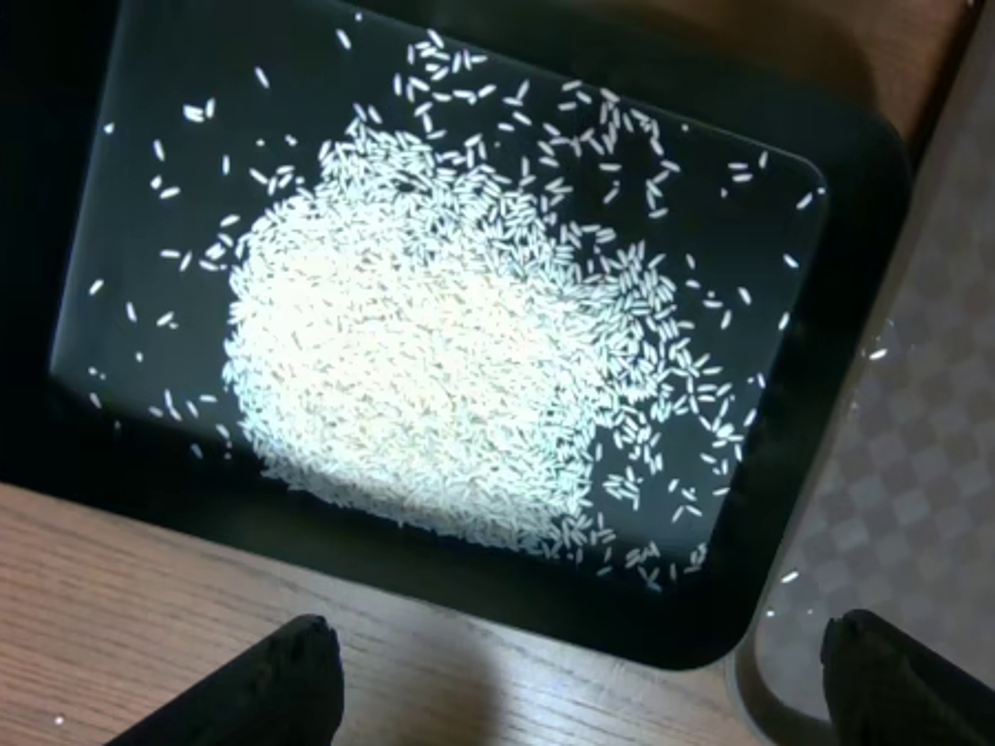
The distance from the camera to the black tray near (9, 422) is 0.240 m.
With the gripper as reference, the black tray sits to the left.
